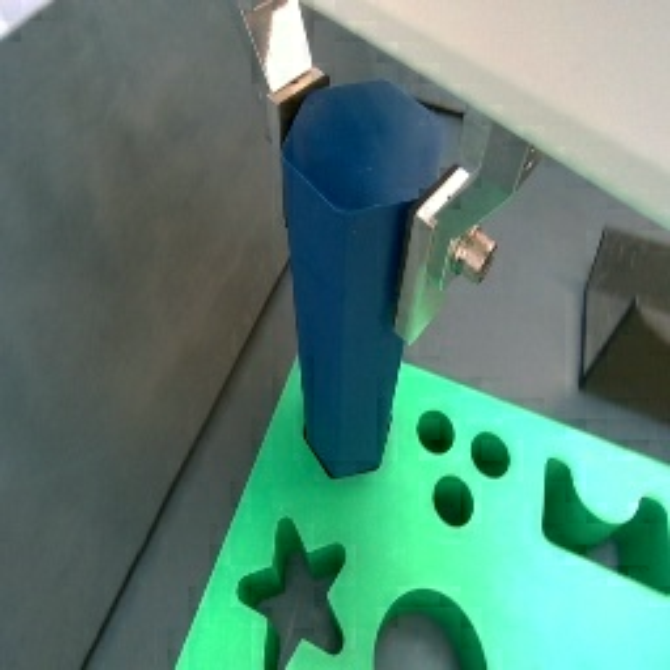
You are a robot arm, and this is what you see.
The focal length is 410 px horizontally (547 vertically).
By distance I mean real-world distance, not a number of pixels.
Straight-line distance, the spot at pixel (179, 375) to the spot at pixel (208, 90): 6.9 inches.
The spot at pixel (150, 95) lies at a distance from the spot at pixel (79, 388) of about 6.5 inches.
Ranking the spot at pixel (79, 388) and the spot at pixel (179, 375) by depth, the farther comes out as the spot at pixel (179, 375).
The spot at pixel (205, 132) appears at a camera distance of 12.7 inches.
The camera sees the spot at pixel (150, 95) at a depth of 11.6 inches.
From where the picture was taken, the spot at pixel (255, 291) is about 13.3 inches away.
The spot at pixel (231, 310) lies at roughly 12.6 inches from the camera.
